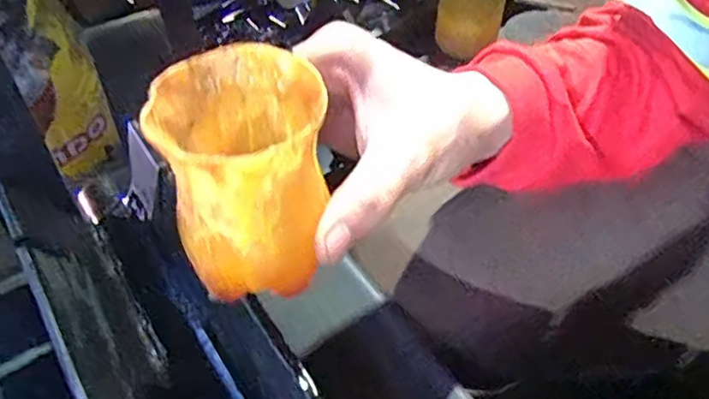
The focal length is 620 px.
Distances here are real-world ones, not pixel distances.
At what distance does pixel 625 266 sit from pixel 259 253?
0.776ft

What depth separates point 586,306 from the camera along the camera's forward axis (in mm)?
359

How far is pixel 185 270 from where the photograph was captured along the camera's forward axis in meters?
0.382

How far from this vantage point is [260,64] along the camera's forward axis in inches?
8.83

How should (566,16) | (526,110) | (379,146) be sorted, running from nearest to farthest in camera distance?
(379,146) < (526,110) < (566,16)

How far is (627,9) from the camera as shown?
36.3cm

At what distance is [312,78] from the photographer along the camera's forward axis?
8.43 inches

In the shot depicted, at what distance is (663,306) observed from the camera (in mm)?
365

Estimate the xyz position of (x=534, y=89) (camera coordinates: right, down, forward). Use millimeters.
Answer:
(86, -52, 297)

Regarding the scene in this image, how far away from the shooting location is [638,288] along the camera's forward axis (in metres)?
0.361

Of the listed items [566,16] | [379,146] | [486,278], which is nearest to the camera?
[379,146]

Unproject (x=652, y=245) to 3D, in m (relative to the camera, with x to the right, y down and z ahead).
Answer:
(0.172, 0.026, 0.360)

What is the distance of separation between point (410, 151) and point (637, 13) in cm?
20.3

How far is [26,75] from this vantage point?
619 millimetres

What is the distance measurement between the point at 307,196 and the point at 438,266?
0.504ft

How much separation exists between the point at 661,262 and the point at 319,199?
232 mm

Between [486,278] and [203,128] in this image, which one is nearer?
[203,128]

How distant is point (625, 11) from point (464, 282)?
0.600 feet

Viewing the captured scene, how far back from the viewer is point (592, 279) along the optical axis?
1.171 feet

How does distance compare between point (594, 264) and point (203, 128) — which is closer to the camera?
point (203, 128)

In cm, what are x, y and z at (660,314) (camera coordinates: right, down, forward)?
(17.9, 6.7, 36.6)

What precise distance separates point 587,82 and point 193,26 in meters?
0.773

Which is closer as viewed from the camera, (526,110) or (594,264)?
(526,110)
